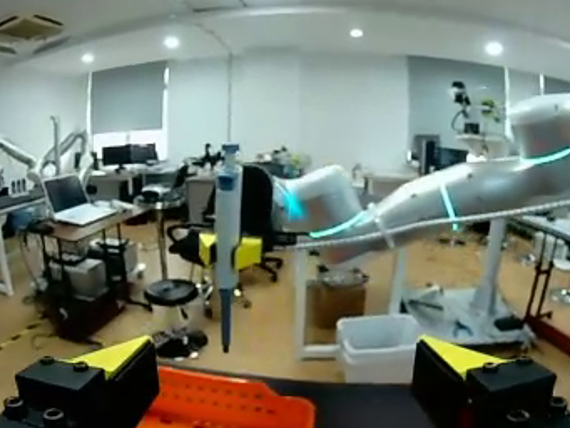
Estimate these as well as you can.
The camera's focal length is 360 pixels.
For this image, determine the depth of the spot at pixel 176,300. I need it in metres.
Approximately 1.79 m.
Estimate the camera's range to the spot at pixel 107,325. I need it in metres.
Approximately 2.07 m.
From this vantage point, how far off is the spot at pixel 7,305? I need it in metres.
Approximately 2.10 m.
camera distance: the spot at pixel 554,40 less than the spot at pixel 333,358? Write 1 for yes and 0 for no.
0
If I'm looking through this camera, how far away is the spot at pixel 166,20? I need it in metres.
Approximately 3.33 m.
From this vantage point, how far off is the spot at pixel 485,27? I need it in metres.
Approximately 2.95 m.
